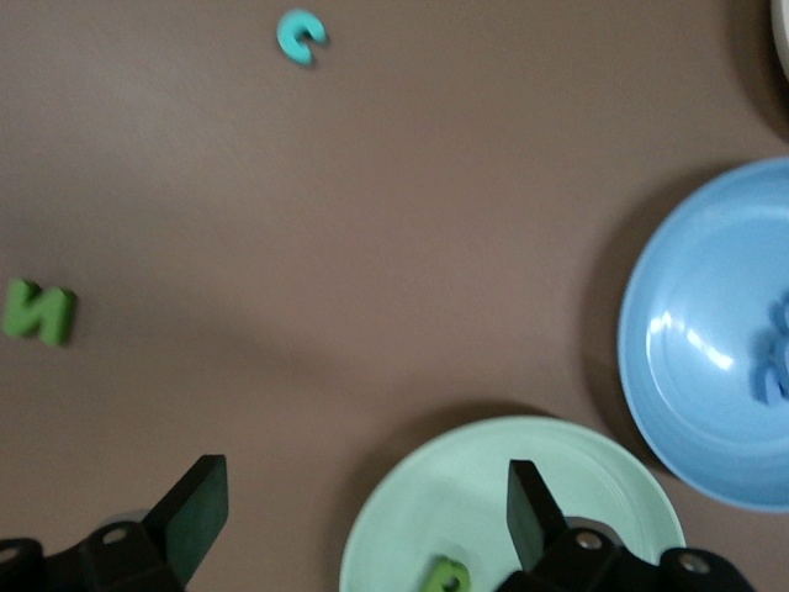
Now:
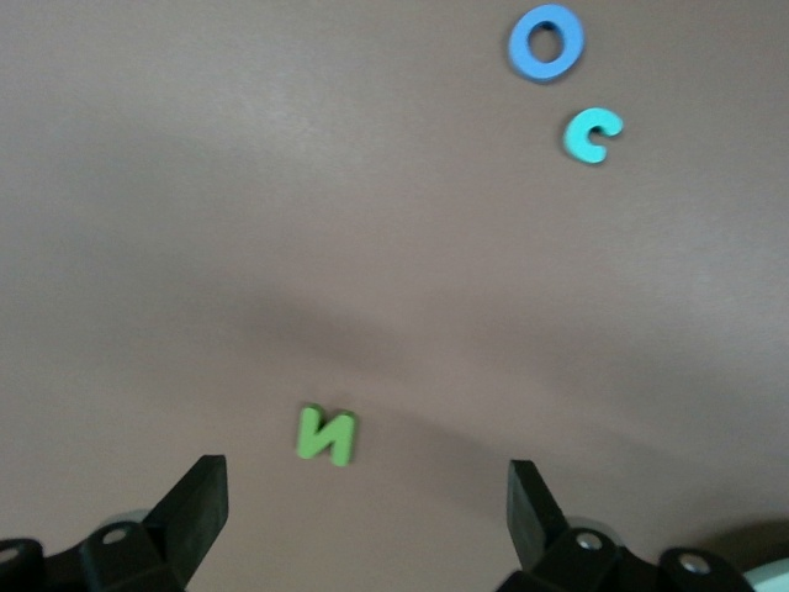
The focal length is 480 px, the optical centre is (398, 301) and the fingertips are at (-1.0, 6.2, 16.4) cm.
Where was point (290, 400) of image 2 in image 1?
[2, 276]
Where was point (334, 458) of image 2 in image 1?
[43, 338]
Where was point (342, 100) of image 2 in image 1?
out of view
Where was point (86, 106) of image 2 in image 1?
out of view
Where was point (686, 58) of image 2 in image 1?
out of view
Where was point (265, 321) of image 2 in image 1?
out of view
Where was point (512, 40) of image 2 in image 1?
out of view
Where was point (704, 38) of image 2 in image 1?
out of view
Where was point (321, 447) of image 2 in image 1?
[29, 324]
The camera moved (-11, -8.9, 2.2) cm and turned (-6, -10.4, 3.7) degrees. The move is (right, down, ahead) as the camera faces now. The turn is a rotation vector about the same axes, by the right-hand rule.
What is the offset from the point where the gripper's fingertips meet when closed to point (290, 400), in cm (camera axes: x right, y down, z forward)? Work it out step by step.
Same point in image 1: (2, 276)
Lens distortion: small
With the camera's turn undone = (2, 276) rotated by (6, 10.4, -3.7) degrees = (126, 251)
Disparity in x = 126 − 290 = -164 px
Pixels from centre = 126 − 398 = -272 px
Depth = (focal length × move right − pixels from centre × move ahead) ÷ disparity = (480 × (-11) − (-272) × 2.2) ÷ (-164) = (-5280 − (-598.4)) ÷ (-164) = -4681.6 ÷ (-164) = 28.5 cm
Right of the camera = (x − centre x) × depth ÷ focal length = (290 − 398) × 28.5 ÷ 480 = -6.4 cm
Down from the camera = (y − centre y) × depth ÷ focal length = (400 − 301) × 28.5 ÷ 480 = 5.9 cm
Offset = (right, down, depth) − fingertips = (-6.4, 5.9, 28.5) − (-1.0, 6.2, 16.4) = (-5.4, -0.3, 12.1) cm
Is that point where the fingertips would close? no
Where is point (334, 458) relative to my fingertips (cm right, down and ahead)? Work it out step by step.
Same point in image 1: (43, 338)
Lens distortion: small
With the camera's turn undone = (43, 338) rotated by (6, 10.4, -3.7) degrees = (165, 304)
Disparity in x = 165 − 334 = -169 px
Pixels from centre = 165 − 398 = -233 px
Depth = (focal length × move right − pixels from centre × move ahead) ÷ disparity = (480 × (-11) − (-233) × 2.2) ÷ (-169) = (-5280 − (-512.6)) ÷ (-169) = -4767.4 ÷ (-169) = 28.2 cm
Right of the camera = (x − centre x) × depth ÷ focal length = (334 − 398) × 28.2 ÷ 480 = -3.8 cm
Down from the camera = (y − centre y) × depth ÷ focal length = (458 − 301) × 28.2 ÷ 480 = 9.2 cm
Offset = (right, down, depth) − fingertips = (-3.8, 9.2, 28.2) − (-1.0, 6.2, 16.4) = (-2.8, 3.0, 11.8) cm
Is that point where the fingertips would close? no
